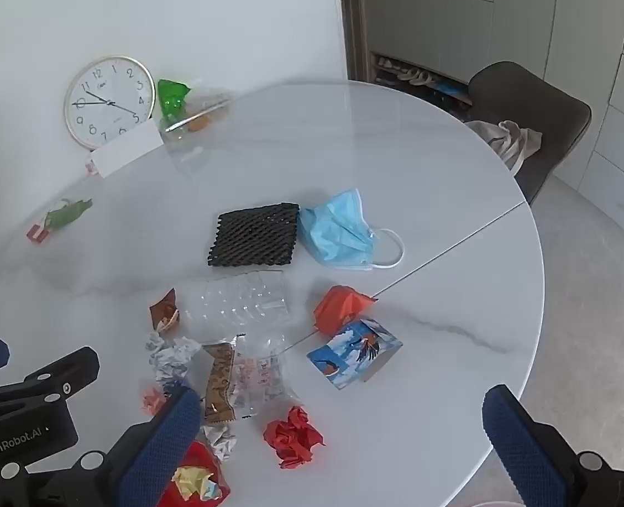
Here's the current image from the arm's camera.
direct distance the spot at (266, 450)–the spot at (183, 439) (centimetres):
25.4
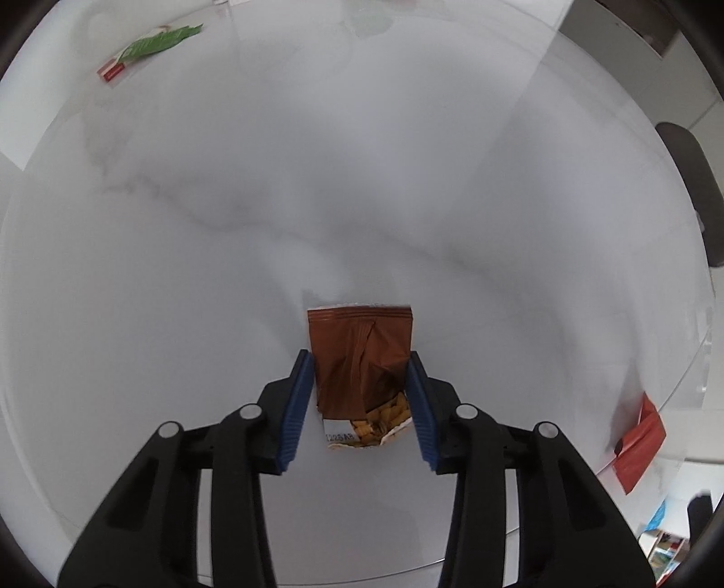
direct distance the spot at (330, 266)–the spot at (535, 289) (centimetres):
12.8
